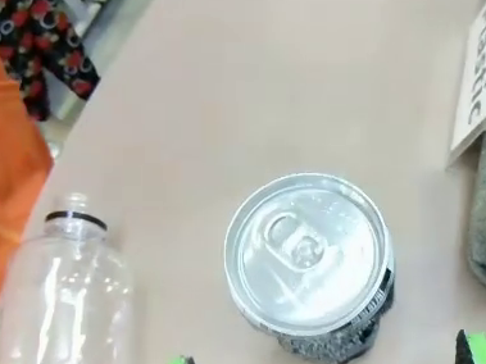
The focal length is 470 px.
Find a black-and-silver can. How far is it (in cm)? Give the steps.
Pixel: (308, 246)
Edge pixels: (277, 337), (347, 182)
Size in the image = √((347 - 277)² + (337 - 182)²) = 170 px
Real size ≈ 5.6 cm
Depth = focal length × real size / size in the image = 470 × 5.6 / 170 = 15.5 cm
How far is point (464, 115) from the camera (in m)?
0.275
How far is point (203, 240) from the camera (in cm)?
29.6
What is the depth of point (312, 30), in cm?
34.8
